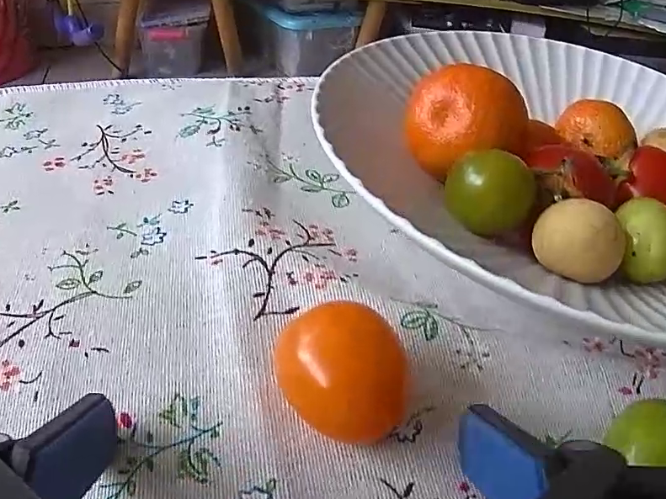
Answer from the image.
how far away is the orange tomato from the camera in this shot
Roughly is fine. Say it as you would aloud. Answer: six inches
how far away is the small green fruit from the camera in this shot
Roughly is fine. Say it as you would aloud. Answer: five inches
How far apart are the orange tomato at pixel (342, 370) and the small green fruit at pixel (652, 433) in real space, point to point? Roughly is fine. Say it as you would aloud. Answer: three inches
